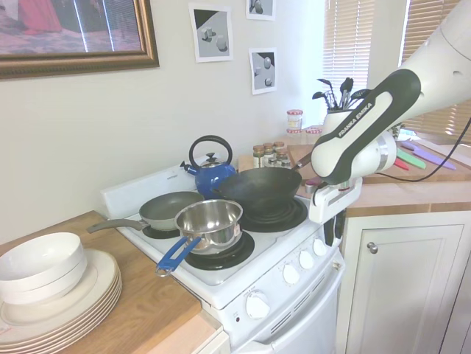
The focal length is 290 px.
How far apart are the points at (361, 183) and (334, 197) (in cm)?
12.2
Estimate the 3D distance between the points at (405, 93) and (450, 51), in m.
0.070
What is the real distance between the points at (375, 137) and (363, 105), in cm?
5.8
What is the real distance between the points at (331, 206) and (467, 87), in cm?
36.6
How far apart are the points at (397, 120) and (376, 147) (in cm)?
11.8
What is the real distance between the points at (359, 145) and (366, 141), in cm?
1.3
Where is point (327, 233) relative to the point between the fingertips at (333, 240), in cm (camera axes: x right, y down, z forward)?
-2.3, -2.2, -2.2
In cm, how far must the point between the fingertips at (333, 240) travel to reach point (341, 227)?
4.1
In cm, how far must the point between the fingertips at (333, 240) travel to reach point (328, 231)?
4.4
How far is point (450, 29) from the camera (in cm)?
37.8
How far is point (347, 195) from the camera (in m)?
0.742
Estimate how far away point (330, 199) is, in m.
0.688
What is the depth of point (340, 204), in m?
0.724
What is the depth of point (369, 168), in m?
0.568
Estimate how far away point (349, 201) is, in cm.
75.4
